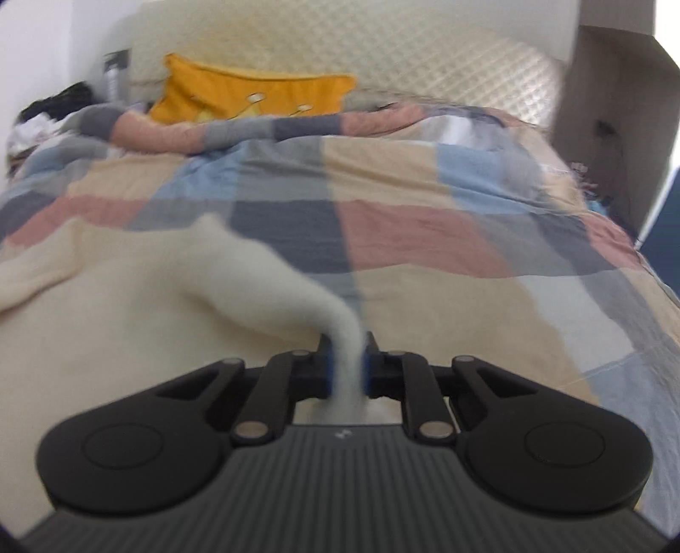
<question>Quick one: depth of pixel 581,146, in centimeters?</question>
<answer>Roughly 115.3cm.</answer>
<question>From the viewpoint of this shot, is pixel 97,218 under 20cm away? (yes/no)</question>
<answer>No.</answer>
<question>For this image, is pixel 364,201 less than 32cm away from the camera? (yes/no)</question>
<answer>No.</answer>
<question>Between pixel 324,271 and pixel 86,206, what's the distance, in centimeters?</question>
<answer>Roughly 46.3cm.</answer>
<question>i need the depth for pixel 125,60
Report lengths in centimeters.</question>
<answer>Roughly 88.7cm.</answer>
